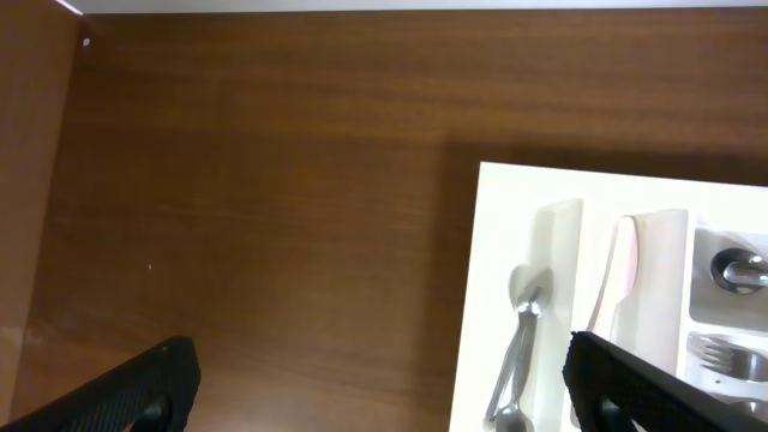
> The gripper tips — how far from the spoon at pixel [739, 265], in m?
0.397
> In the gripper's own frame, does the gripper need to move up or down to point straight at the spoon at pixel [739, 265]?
down
